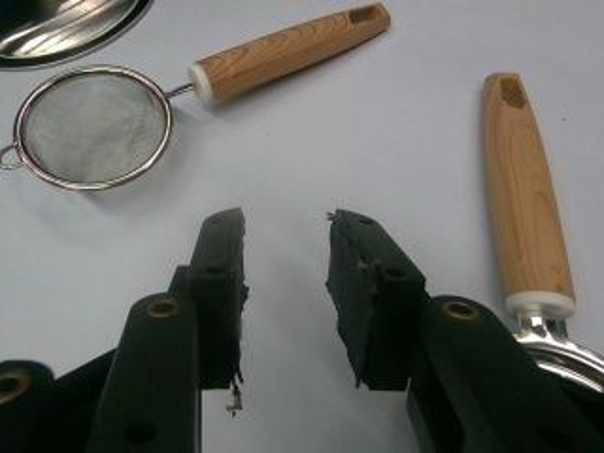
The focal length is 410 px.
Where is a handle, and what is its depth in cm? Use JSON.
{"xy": [299, 46], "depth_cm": 21.0}
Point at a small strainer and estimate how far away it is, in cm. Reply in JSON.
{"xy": [93, 125], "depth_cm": 21.4}
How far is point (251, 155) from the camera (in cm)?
20.1
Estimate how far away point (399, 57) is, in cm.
22.6
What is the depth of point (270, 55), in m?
0.20
